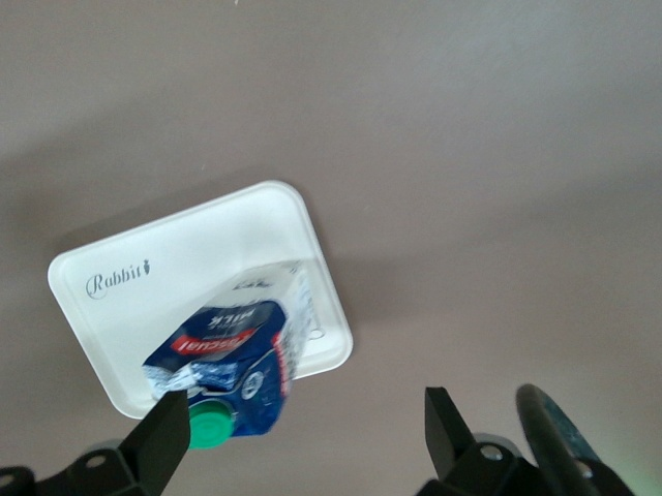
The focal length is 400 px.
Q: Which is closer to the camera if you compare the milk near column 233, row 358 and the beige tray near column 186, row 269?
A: The milk.
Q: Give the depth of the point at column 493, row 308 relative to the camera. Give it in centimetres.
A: 42.9 centimetres.
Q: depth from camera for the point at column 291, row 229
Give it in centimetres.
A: 41.5 centimetres.
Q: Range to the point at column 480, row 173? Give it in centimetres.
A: 39.3 centimetres.
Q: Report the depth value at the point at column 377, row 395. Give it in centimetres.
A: 46.7 centimetres.
